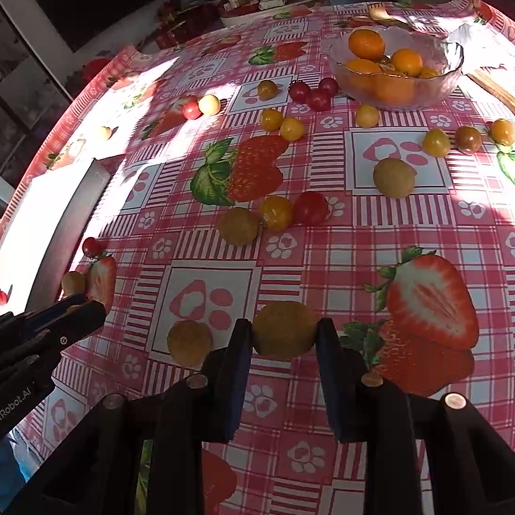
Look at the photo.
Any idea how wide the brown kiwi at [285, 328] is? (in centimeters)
Looks like 2.5cm.

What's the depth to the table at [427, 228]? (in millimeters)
Maybe 157mm.

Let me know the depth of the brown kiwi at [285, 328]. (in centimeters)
The camera is 10.7cm from the brown kiwi at [285, 328].

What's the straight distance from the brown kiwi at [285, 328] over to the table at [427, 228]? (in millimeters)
Approximately 110mm.

